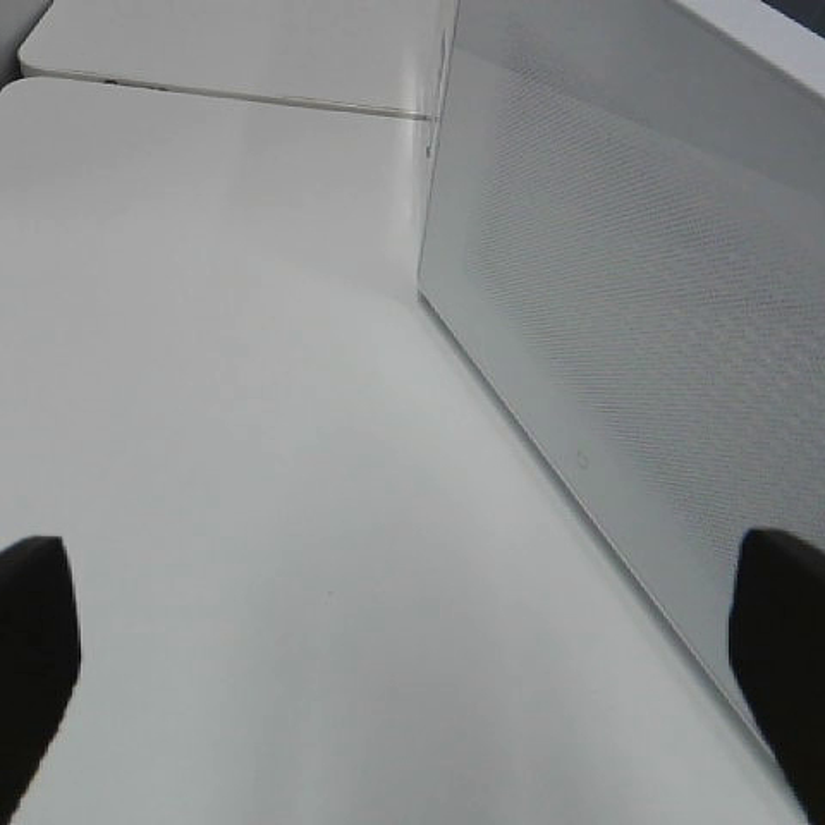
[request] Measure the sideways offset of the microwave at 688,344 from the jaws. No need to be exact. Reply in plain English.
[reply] Centering the tool tip on the microwave at 688,344 calls for a sideways translation of 11 centimeters right.
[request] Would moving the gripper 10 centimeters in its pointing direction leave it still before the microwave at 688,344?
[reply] yep
